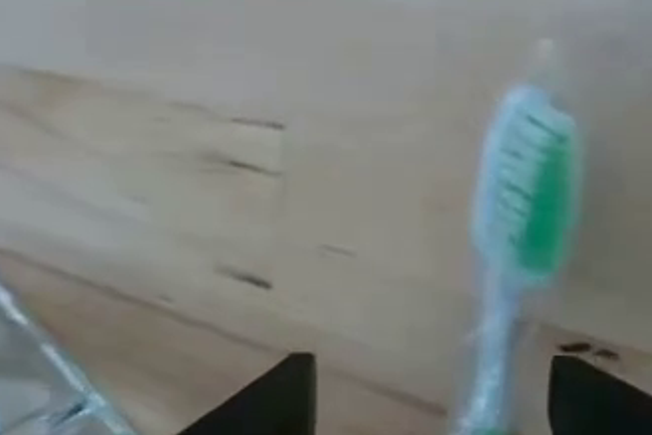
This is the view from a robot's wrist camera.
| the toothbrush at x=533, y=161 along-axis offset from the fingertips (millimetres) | 16 |
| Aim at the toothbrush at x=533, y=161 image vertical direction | up |
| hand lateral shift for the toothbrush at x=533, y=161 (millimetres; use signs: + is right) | 17 |
